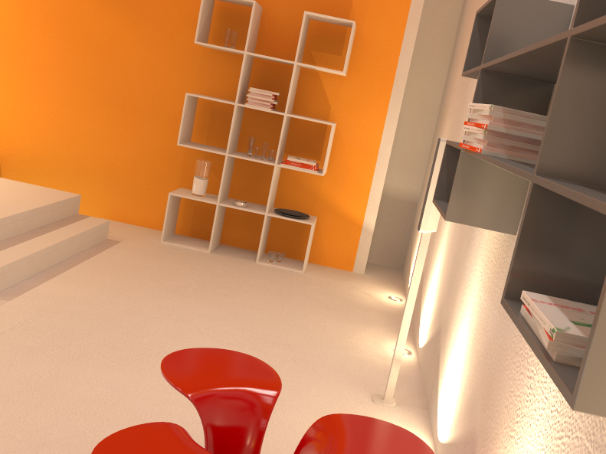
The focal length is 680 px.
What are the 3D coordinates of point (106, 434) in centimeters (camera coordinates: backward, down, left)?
(-260, 78, 74)

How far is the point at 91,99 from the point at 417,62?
282 cm

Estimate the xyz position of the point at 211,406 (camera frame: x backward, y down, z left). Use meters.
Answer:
(-2.08, 0.54, 0.28)

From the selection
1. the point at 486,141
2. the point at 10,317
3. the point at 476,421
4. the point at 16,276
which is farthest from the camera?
the point at 16,276

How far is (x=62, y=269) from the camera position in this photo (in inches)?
173

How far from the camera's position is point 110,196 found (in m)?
5.92

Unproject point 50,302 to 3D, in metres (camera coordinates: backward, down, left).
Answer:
(-3.79, 0.41, 1.38)

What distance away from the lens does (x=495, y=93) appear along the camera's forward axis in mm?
2257

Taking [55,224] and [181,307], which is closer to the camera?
[181,307]

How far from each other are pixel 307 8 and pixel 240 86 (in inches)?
35.4

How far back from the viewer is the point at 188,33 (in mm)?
5610

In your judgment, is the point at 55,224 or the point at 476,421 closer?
the point at 476,421

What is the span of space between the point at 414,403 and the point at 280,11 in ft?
11.3

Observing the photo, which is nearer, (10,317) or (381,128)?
(10,317)

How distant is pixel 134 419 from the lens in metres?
2.74

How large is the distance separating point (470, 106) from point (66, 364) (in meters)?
2.12

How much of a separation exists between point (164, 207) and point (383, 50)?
228cm

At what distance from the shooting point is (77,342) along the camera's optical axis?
11.0ft

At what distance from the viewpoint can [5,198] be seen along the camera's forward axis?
4.67 metres

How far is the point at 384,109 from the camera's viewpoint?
5.56 metres

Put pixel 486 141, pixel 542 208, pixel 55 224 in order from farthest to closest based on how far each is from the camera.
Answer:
pixel 55 224 → pixel 486 141 → pixel 542 208

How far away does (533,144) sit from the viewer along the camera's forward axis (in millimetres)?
1955

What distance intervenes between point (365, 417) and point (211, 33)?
421 cm
